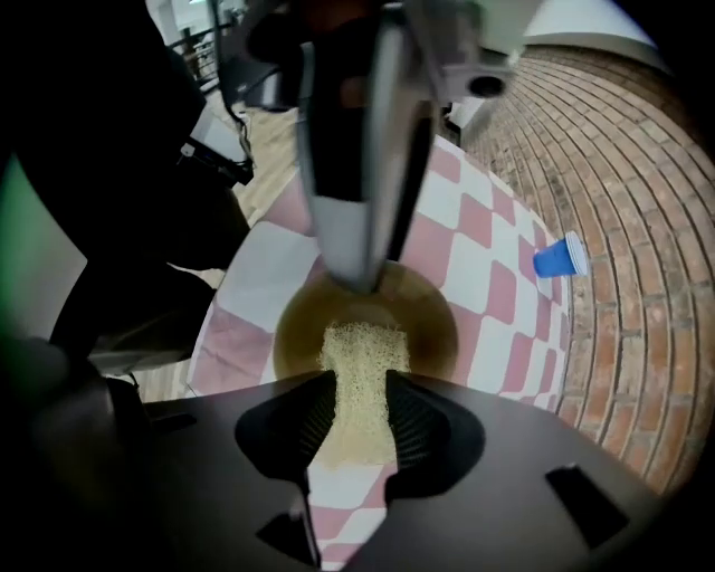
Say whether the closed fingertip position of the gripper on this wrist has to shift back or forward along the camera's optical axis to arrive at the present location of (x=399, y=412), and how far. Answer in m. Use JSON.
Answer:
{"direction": "back", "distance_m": 0.027}

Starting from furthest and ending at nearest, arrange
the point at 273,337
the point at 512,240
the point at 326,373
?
the point at 512,240 → the point at 273,337 → the point at 326,373

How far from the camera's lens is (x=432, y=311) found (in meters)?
0.115

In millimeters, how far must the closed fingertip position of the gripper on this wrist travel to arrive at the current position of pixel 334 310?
41

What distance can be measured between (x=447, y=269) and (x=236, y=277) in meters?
0.227

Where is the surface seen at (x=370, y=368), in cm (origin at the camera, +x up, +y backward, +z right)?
(-5.3, -10.7, 0.8)

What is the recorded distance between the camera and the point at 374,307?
0.408 feet

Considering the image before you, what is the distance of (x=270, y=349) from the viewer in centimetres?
13.8

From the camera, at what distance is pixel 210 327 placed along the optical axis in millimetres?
130

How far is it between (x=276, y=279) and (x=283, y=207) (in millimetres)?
81

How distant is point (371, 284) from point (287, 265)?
0.359ft

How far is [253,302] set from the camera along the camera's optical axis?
0.468 feet

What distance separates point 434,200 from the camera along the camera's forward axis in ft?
0.669

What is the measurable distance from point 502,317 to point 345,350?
0.222m

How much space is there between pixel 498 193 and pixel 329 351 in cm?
39.6

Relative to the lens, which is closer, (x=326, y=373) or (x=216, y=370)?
(x=326, y=373)

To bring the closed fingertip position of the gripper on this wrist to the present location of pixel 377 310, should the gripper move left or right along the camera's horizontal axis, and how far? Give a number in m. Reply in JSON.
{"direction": "right", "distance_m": 0.021}

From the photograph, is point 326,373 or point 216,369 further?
point 216,369

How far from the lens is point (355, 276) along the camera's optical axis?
0.072 m

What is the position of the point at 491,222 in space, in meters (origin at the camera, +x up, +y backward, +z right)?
(0.107, -0.221, 0.214)

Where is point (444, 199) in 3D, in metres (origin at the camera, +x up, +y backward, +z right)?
(0.127, -0.208, 0.122)

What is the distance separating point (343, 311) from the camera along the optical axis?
12.1cm

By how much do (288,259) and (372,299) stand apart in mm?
91

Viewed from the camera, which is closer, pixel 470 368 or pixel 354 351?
pixel 354 351

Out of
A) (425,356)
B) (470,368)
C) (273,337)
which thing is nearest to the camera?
(425,356)

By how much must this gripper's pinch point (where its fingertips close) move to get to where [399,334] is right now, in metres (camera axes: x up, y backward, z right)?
(0.018, -0.018, 0.039)

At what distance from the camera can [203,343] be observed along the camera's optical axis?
0.126 metres
